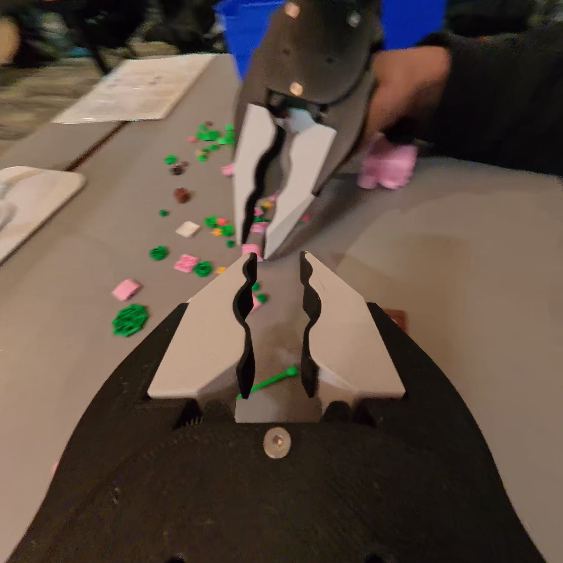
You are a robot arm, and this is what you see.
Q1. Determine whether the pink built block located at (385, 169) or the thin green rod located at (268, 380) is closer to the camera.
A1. thin green rod

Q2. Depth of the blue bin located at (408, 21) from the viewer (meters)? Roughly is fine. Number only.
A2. 0.29

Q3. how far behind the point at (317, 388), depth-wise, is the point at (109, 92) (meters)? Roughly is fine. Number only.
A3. 0.40

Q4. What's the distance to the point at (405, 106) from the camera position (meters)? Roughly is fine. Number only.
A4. 0.19

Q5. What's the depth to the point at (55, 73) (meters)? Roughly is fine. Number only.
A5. 2.88

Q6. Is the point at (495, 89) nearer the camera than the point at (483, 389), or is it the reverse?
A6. point at (483, 389)

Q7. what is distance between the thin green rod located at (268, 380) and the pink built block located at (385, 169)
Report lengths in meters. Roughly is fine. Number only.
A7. 0.23

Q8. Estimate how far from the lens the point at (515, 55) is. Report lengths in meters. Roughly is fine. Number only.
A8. 0.20

